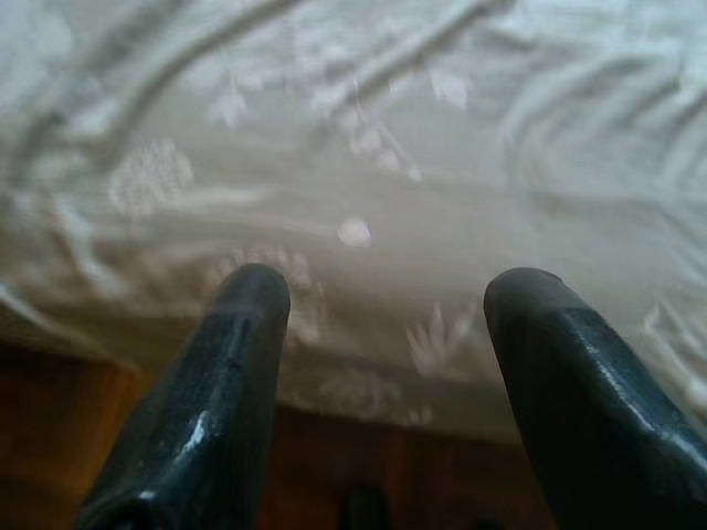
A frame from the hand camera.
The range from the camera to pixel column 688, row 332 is 12.7 inches.
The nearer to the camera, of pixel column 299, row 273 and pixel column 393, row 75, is pixel column 299, row 273.
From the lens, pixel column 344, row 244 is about 12.3 inches away.
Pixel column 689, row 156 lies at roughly 14.5 inches from the camera.
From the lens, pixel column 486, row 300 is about 4.1 inches away.
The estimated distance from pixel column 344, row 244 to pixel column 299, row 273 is 1.4 inches.
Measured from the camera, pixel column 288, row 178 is 12.6 inches away.
